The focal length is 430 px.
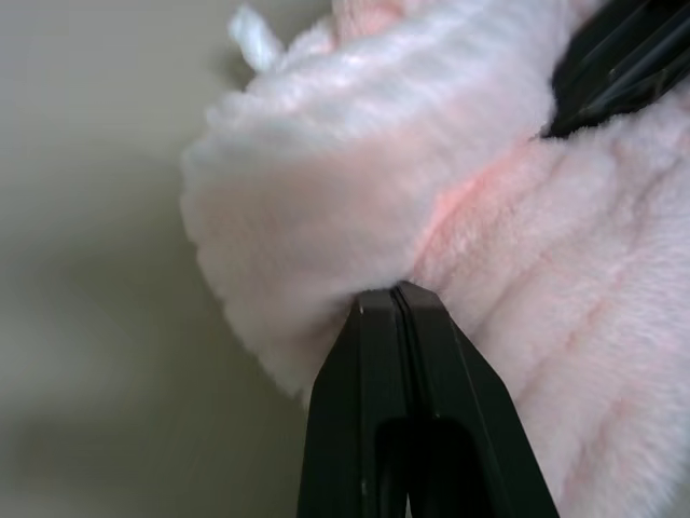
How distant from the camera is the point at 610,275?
0.09 m

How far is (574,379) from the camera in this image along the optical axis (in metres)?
0.08

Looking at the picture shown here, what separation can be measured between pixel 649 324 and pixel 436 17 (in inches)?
3.14

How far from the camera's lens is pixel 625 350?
0.269 feet

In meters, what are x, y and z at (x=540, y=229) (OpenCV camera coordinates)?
(0.042, -0.007, 0.092)

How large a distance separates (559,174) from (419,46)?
43 millimetres

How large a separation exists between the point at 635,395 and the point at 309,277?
0.214ft

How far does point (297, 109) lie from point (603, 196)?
0.236 ft

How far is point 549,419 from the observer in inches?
3.06

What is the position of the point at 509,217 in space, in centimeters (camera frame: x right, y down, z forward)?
(3.6, -0.9, 9.2)

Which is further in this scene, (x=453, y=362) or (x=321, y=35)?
(x=321, y=35)

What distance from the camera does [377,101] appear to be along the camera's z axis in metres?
0.08

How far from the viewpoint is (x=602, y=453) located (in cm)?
7.5

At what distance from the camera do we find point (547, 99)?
4.10 inches

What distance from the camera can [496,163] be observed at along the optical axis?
0.10 metres

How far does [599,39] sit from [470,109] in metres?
0.05

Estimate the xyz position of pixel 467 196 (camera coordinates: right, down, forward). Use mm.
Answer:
(27, -14, 95)

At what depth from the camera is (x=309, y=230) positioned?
8.4cm

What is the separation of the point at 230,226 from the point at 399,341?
0.135ft
